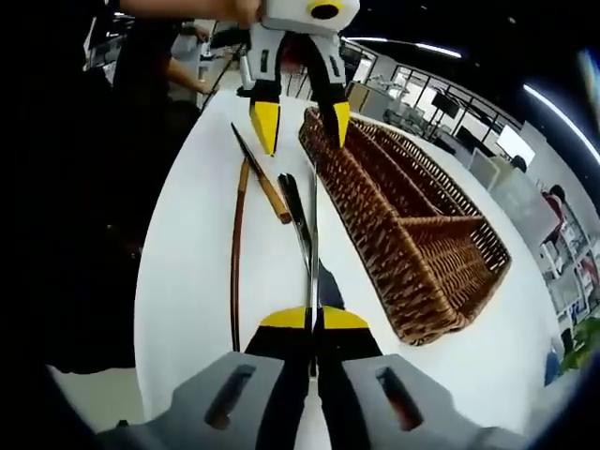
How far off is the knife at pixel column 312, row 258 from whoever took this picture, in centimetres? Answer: About 16cm.
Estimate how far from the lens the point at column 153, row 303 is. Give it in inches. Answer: It's roughly 4in from the lens.
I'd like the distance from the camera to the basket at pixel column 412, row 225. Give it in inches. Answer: Maybe 6in.
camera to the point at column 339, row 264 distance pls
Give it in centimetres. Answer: 16cm or so.
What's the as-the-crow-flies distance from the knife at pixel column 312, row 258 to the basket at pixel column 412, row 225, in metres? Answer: Straight line: 0.09m.
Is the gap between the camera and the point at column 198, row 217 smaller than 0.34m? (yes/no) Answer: Yes
